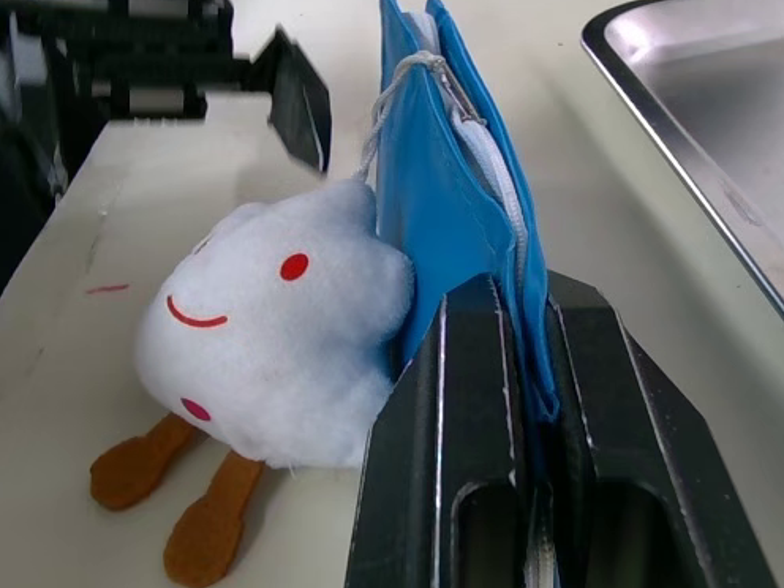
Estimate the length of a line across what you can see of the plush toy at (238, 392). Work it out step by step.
Real size ≈ 9.9 cm
Edge pixels: (117, 509), (390, 247)
Size in pixels = √((390 − 117)² + (509 − 247)²) = 378 px
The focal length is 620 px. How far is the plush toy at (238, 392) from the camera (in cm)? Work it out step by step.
Depth = focal length × real size / size in pixels = 620 × 9.9 / 378 = 16.2 cm
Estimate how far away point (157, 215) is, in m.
0.268
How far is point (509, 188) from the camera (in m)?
0.096
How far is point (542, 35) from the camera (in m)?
0.360
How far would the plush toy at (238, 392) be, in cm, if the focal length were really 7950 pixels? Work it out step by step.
Depth = focal length × real size / size in pixels = 7950 × 9.9 / 378 = 208.2 cm
